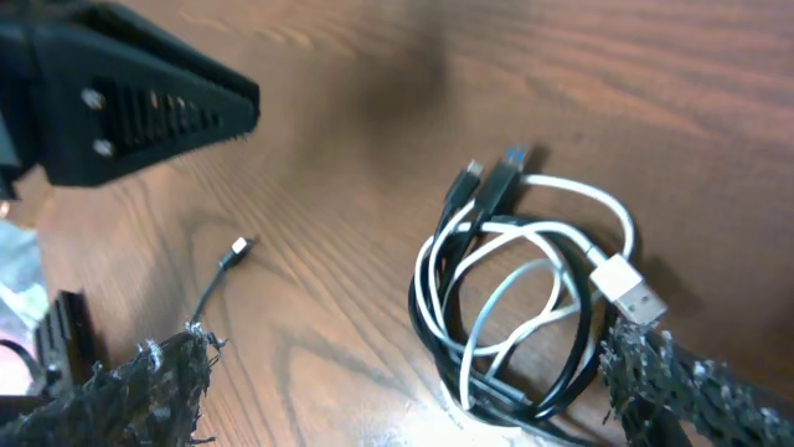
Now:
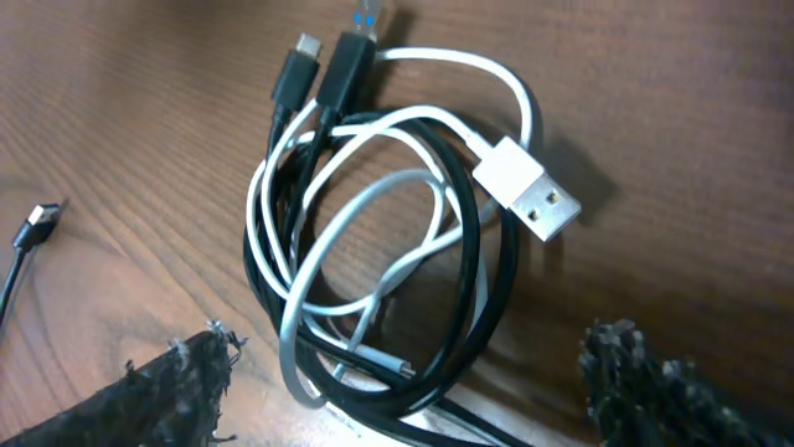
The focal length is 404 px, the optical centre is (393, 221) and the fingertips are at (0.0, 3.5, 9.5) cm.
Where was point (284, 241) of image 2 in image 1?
[440, 298]
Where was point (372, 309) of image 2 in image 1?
[504, 355]
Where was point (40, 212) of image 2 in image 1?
[243, 244]
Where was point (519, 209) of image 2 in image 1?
[622, 303]
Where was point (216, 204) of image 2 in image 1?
[381, 261]
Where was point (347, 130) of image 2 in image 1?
[496, 228]
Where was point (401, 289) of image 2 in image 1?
[522, 343]
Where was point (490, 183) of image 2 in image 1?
[602, 283]
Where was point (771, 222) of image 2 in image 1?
out of view
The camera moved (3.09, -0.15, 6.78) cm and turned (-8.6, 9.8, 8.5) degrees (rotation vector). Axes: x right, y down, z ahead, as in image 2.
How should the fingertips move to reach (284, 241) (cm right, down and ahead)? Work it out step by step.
Same point in image 1: (440, 298)
Lens distortion: small
Corrected for the turn = (440, 298) rotated by (8.6, -9.8, -8.5) degrees = (377, 234)
Parallax in x = 377 - 284 = 93 px
Pixels from centre = 377 - 393 = -16 px
Depth = (focal length * move right - pixels from centre * move ahead) / parallax = (404 * 3.09 - (-16) * 6.78) / 93 = (1248.36 - (-108.48)) / 93 = 1356.84 / 93 = 14.6 cm
Right of the camera = (x - centre x) * depth / focal length = (284 - 393) * 14.6 / 404 = -3.9 cm
Down from the camera = (y - centre y) * depth / focal length = (241 - 221) * 14.6 / 404 = 0.7 cm
From the fingertips = (right, down, depth) - fingertips = (-3.9, 0.7, 14.6) - (0.0, 3.5, 9.5) = (-3.9, -2.8, 5.1) cm
Between the fingers? no
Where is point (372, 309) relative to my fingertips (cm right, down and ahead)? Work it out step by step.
Same point in image 1: (504, 355)
Lens distortion: small
Corrected for the turn = (504, 355) rotated by (8.6, -9.8, -8.5) degrees = (443, 276)
Parallax in x = 443 - 372 = 71 px
Pixels from centre = 443 - 393 = 50 px
Depth = (focal length * move right - pixels from centre * move ahead) / parallax = (404 * 3.09 - 50 * 6.78) / 71 = (1248.36 - 339) / 71 = 909.36 / 71 = 12.8 cm
Right of the camera = (x - centre x) * depth / focal length = (372 - 393) * 12.8 / 404 = -0.7 cm
Down from the camera = (y - centre y) * depth / focal length = (309 - 221) * 12.8 / 404 = 2.8 cm
From the fingertips = (right, down, depth) - fingertips = (-0.7, 2.8, 12.8) - (0.0, 3.5, 9.5) = (-0.7, -0.7, 3.3) cm
Between the fingers? no
